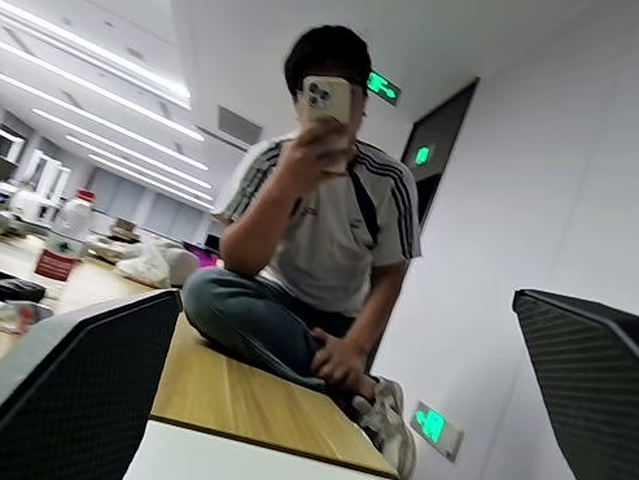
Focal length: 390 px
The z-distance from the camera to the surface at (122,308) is 8 cm.
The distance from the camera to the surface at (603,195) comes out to 127 cm.
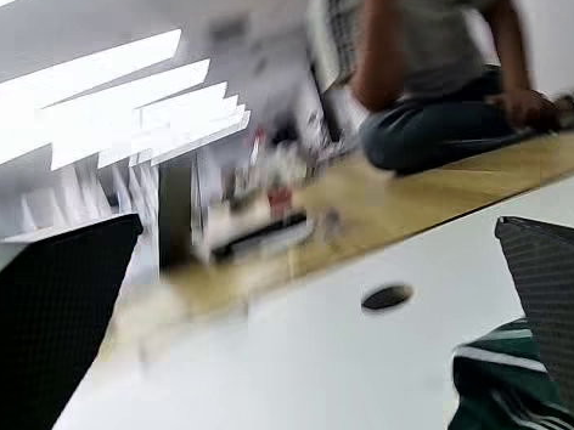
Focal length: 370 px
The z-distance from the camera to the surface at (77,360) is 7 cm.
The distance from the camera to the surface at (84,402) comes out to 39 cm.
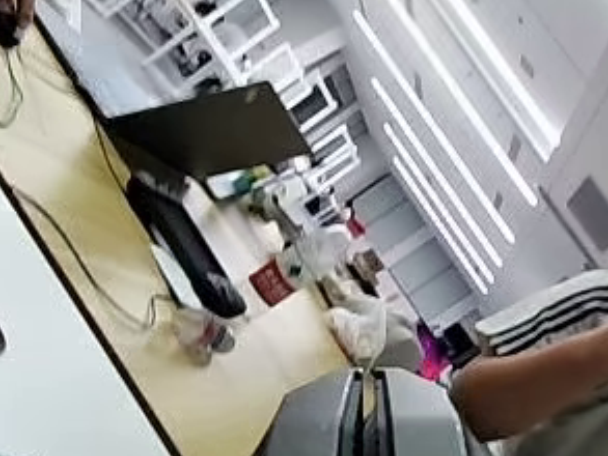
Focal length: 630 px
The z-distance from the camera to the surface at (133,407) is 46 cm.
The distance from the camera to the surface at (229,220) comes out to 128 cm.
